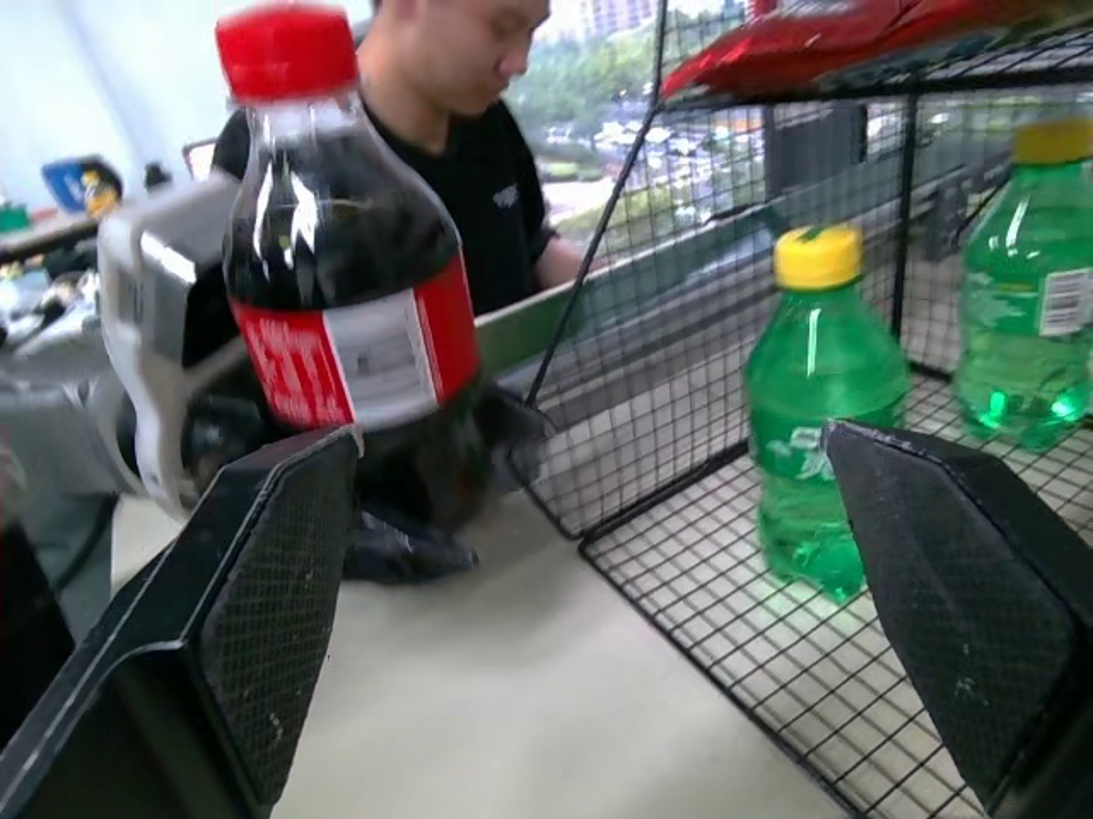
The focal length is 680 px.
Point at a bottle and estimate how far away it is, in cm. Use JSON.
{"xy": [825, 362], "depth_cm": 25.3}
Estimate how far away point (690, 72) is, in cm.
24.6
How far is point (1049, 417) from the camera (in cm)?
33.8
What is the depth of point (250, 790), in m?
0.065
